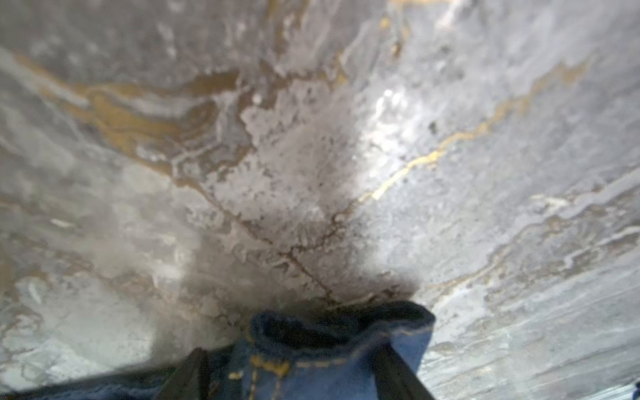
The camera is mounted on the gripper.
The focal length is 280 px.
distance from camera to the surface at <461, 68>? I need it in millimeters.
The camera is 55 millimeters from the surface at <461, 68>.
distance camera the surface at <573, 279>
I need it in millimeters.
That's 114 millimeters.
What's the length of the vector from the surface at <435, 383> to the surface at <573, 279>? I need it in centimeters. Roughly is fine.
It's about 10 centimeters.
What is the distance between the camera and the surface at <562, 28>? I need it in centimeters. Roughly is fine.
I'd estimate 5 centimeters.
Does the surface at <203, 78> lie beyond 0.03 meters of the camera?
yes
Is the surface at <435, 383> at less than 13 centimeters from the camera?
no
